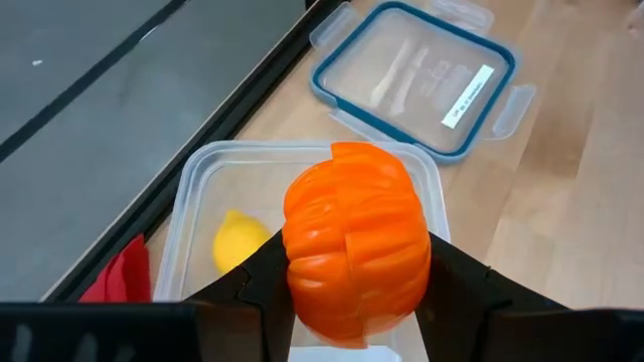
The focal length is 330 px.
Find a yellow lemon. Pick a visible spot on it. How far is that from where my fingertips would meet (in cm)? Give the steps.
Where the fingertips would meet: at (355, 241), depth ≈ 11.0 cm
Yellow lemon: at (239, 241), depth ≈ 21.8 cm
Ahead = object depth - fingertip depth = 21.8 - 11.0 = 10.8 cm
Right of the fingertips ≈ -6.7 cm
Down from the fingertips ≈ 2.0 cm
Distance = √(ahead² + right² + down²) = √(10.8² + (-6.7)² + 2.0²) = 12.9 cm
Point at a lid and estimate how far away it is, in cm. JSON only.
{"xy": [415, 72], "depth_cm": 33.4}
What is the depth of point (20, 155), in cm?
93.8
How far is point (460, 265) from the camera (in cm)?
7.5
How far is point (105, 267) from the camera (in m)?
0.228
